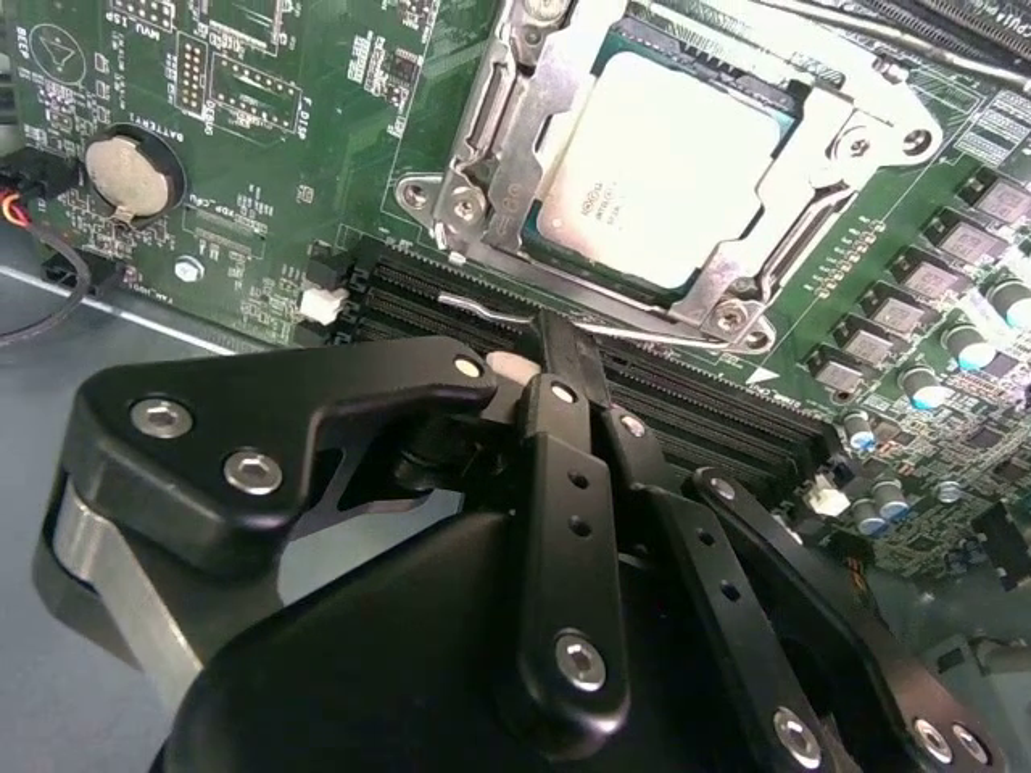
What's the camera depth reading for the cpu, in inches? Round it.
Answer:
5
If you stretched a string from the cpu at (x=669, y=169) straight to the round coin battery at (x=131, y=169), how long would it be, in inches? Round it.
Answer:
5
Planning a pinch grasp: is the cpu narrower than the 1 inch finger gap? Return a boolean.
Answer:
False
